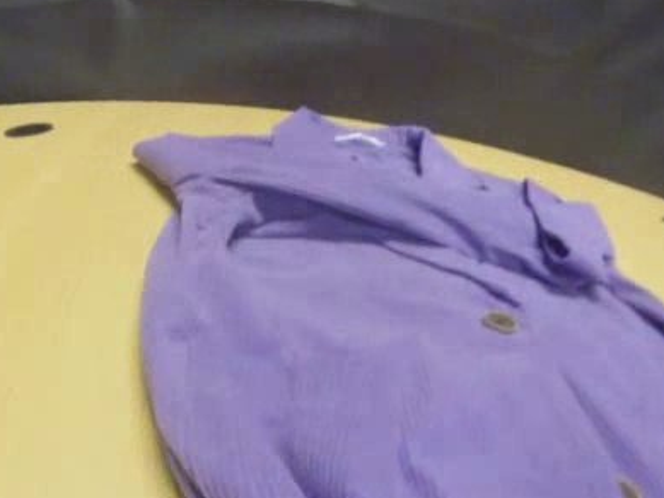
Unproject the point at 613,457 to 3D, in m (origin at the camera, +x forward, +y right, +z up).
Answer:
(0.241, 0.151, -0.115)

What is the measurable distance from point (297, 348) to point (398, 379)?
0.054 metres

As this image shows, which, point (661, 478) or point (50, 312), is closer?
point (661, 478)

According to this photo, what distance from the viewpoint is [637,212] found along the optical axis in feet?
2.444

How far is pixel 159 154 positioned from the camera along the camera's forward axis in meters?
0.467

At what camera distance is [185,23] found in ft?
2.420

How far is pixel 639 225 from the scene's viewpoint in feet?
2.211

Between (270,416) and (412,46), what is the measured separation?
28.23 inches

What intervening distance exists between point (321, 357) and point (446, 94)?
669 millimetres

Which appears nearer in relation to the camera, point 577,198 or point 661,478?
point 661,478

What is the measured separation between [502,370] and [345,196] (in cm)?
18.2

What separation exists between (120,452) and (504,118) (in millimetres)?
806

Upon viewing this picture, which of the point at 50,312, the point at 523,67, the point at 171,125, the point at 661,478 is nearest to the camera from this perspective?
the point at 661,478

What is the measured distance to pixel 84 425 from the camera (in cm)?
21.3

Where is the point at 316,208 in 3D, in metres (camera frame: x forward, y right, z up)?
(0.392, -0.011, 0.033)

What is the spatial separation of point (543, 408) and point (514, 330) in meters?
0.075

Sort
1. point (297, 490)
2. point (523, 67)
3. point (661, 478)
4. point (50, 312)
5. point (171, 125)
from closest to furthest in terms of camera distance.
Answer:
point (297, 490) < point (661, 478) < point (50, 312) < point (171, 125) < point (523, 67)

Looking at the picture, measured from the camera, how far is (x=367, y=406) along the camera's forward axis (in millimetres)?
243

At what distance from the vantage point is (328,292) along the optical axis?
332mm

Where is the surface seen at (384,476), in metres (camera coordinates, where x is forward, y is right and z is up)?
(0.205, 0.022, -0.105)

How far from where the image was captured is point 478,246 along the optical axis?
40.2 cm

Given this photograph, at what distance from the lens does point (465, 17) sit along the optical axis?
2.460 ft

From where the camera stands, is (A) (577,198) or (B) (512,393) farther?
(A) (577,198)
